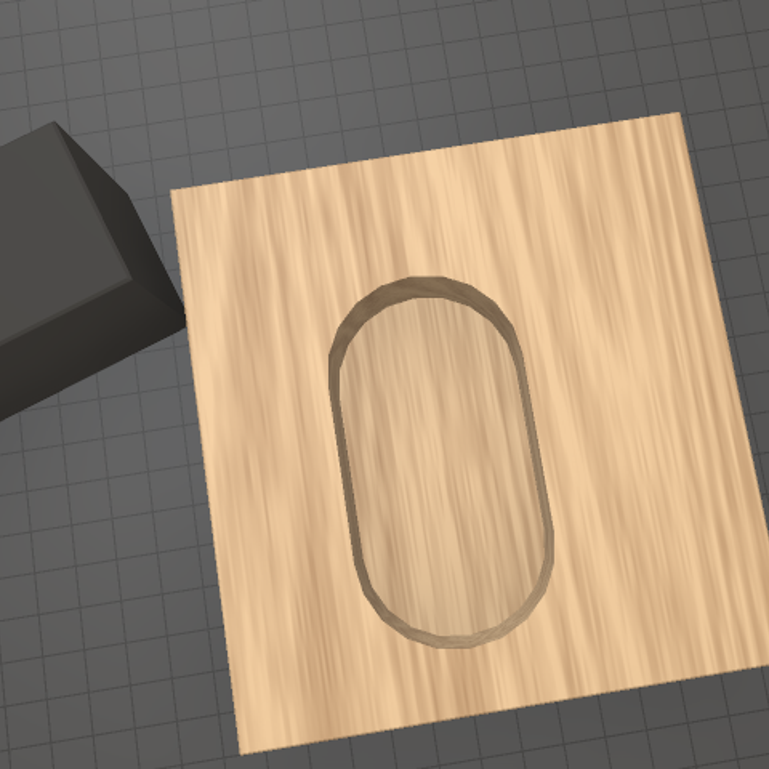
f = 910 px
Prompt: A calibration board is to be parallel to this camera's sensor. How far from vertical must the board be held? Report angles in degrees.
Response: 81

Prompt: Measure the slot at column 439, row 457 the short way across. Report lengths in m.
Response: 0.05

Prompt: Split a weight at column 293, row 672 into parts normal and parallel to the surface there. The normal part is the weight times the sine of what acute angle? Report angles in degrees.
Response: 90

